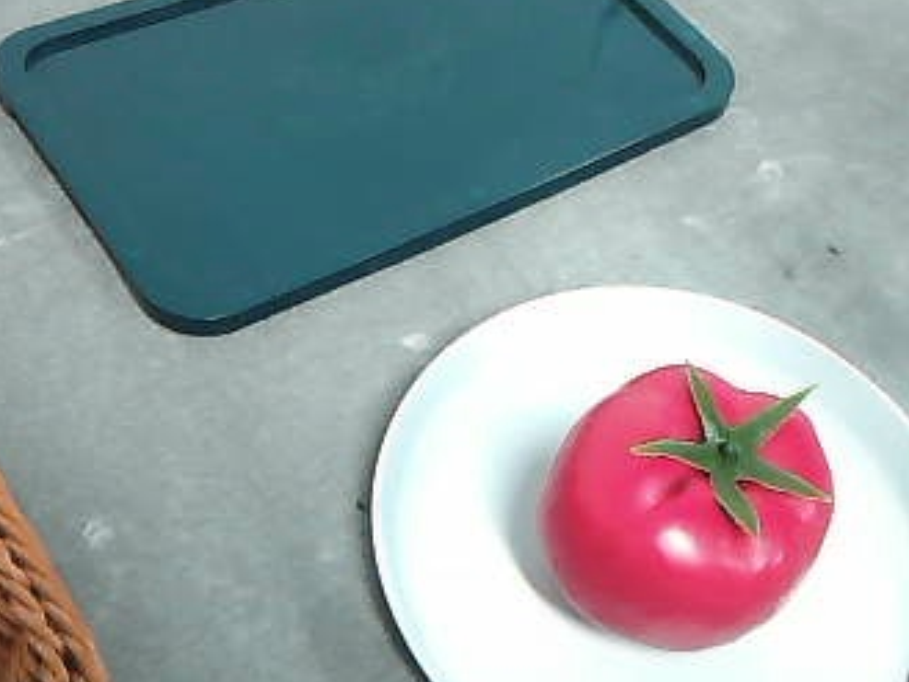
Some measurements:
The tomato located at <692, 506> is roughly 74 mm across.
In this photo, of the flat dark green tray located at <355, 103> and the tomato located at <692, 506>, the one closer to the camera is the tomato.
